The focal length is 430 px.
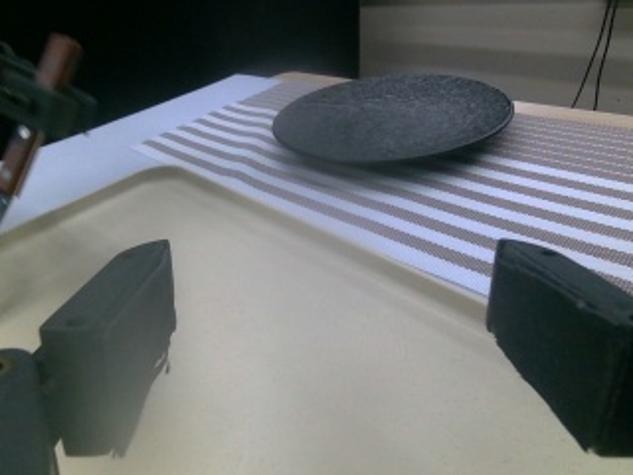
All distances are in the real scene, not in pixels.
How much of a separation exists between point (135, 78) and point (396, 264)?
0.744m

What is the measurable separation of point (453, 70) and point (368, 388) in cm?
154.3

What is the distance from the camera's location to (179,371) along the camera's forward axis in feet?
0.651

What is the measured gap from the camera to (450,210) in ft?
0.944

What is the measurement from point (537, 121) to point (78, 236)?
392 mm

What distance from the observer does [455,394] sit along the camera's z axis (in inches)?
6.87

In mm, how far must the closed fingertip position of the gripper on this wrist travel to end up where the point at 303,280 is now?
130

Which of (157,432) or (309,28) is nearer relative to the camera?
(157,432)

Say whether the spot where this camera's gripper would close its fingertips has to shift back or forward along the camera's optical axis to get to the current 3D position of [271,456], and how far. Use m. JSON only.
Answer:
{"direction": "forward", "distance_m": 0.048}

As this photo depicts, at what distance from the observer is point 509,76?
4.636 feet

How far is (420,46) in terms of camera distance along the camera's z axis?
1.542m

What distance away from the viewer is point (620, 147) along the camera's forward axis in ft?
1.089

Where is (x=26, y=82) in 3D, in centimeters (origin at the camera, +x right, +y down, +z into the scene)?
(-15.5, -8.3, 22.0)

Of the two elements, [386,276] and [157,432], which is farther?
[386,276]

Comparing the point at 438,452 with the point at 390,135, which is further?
the point at 390,135

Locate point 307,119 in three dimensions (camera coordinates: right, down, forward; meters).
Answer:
(-0.009, -0.115, 0.420)

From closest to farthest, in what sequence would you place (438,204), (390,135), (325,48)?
(438,204) → (390,135) → (325,48)

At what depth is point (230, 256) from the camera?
268mm

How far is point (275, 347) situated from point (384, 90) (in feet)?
1.113

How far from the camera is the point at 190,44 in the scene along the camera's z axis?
0.867m

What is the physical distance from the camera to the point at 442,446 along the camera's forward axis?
158 millimetres

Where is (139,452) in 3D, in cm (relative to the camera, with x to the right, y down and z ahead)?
(-7.1, 8.6, 16.7)

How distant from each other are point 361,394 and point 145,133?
1.362ft

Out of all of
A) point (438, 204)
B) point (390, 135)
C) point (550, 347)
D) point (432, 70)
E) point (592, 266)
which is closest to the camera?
point (550, 347)

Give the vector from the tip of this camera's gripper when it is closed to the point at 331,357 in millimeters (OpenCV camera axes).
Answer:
(4, 48, 84)

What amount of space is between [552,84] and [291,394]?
4.851ft

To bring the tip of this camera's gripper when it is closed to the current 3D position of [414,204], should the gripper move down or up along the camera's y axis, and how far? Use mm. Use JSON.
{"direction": "up", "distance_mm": 29}
